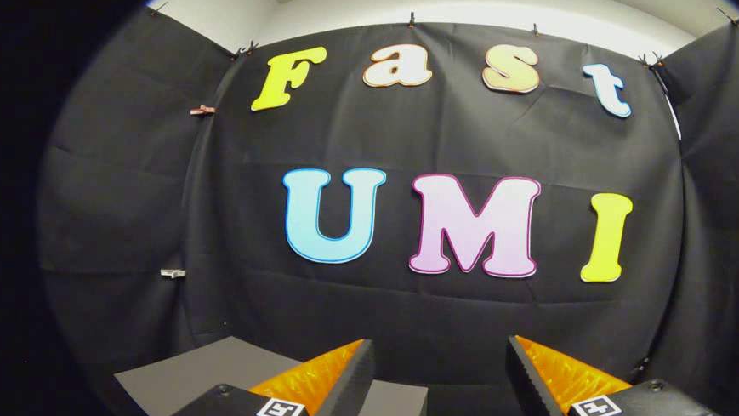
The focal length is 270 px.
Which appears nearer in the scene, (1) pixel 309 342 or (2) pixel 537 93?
(2) pixel 537 93

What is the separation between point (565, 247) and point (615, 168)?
361 millimetres

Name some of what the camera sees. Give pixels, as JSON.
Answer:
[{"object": "grey flat-topped block", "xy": [190, 373]}]

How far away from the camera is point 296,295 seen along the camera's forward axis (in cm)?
84.9

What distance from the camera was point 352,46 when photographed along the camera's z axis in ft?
2.94

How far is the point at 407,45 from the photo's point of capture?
2.759ft

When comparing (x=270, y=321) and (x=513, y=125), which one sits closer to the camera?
(x=513, y=125)

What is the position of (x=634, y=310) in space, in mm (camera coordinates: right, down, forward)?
(859, 397, 522)

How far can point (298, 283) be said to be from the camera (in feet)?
2.79

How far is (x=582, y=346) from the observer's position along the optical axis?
1.868 feet

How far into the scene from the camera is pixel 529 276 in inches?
25.98

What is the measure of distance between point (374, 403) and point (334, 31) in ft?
4.43

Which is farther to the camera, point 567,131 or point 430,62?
point 430,62

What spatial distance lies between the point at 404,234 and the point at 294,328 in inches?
21.46

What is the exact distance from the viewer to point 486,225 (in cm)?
71.0

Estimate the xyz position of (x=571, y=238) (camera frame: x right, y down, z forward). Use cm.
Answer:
(57.8, 9.7, 63.1)

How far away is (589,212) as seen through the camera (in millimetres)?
621

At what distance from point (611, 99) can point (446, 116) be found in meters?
0.63
